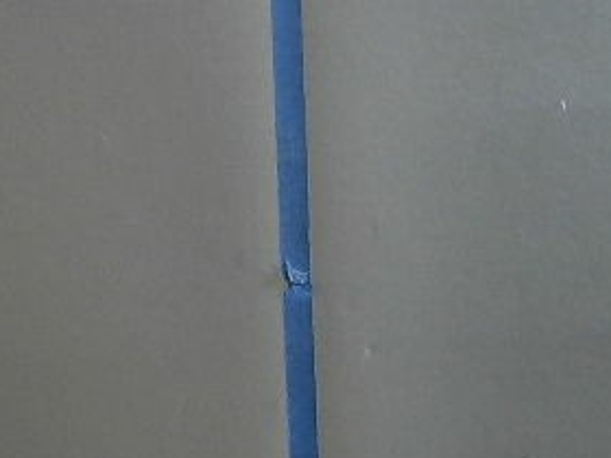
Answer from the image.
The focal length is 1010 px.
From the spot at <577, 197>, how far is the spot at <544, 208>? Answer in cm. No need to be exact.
Just about 1 centimeter.

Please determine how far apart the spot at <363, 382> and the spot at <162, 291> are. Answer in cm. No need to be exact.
Just about 7 centimeters.

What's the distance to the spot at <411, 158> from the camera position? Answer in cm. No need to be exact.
About 35 centimeters.

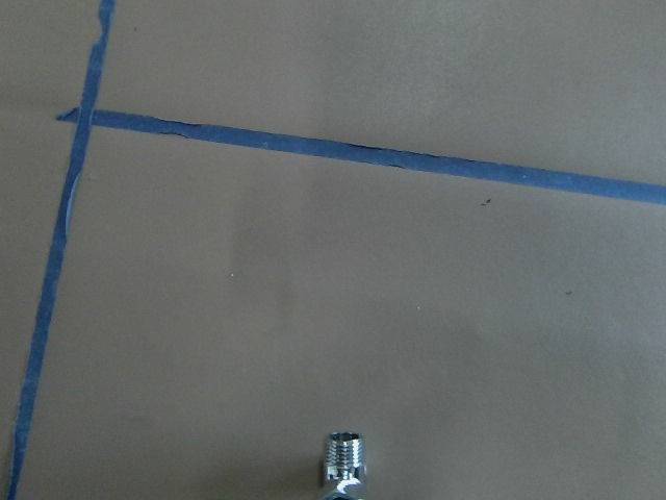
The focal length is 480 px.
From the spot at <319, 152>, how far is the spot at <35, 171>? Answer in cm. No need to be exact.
Just about 17 centimeters.

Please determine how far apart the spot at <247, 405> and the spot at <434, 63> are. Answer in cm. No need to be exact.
Just about 22 centimeters.

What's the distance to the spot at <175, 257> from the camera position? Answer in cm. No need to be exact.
About 28 centimeters.

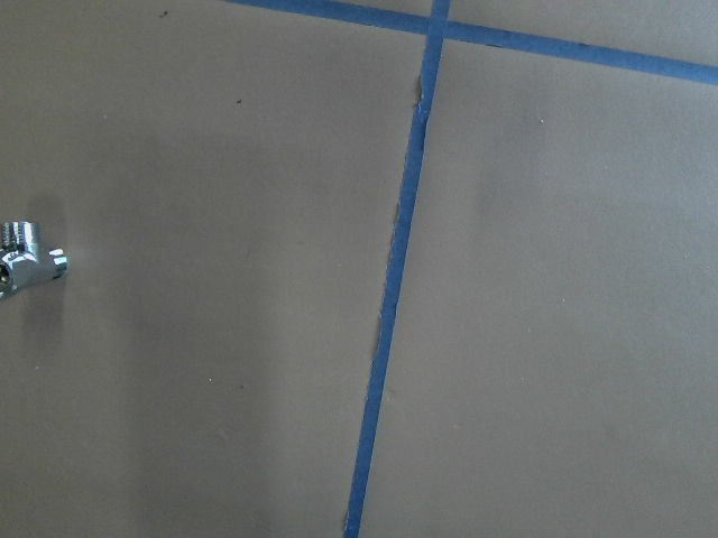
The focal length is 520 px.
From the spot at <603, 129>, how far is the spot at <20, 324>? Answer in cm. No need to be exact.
Just about 38 centimeters.

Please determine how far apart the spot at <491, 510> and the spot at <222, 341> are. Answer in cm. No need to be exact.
Just about 21 centimeters.

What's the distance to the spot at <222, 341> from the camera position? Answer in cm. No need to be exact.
About 33 centimeters.

